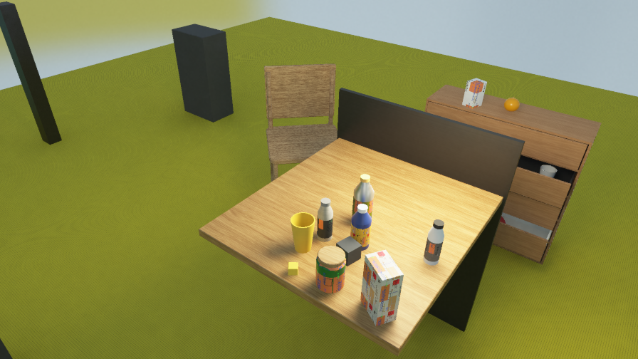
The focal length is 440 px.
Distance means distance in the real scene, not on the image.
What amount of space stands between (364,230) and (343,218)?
0.188 m

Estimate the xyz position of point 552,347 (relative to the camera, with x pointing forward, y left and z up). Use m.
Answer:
(1.979, -1.054, -0.761)

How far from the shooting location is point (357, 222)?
131.2cm

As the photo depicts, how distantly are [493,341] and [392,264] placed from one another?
1227 millimetres

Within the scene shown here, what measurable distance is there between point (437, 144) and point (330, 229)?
0.603 meters

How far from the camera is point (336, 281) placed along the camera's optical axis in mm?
1190

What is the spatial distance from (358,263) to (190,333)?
1087 millimetres

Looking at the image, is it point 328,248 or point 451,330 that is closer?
point 328,248

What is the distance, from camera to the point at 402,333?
1115 mm

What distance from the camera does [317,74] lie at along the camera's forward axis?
2.591 meters

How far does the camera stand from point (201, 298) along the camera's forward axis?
7.158 ft

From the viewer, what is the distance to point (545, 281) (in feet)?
7.600

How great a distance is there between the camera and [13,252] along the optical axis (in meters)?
2.426

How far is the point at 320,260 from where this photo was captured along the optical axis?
1171mm

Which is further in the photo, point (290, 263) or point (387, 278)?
point (290, 263)

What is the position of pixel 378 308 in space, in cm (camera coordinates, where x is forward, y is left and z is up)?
(109.1, -14.8, -32.0)

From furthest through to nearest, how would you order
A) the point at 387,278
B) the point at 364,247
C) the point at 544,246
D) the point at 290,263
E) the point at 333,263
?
the point at 544,246 → the point at 364,247 → the point at 290,263 → the point at 333,263 → the point at 387,278
